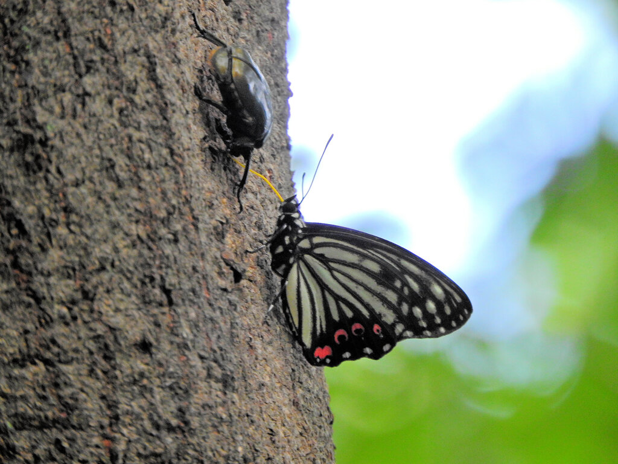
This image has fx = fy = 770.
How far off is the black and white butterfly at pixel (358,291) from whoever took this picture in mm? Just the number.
164
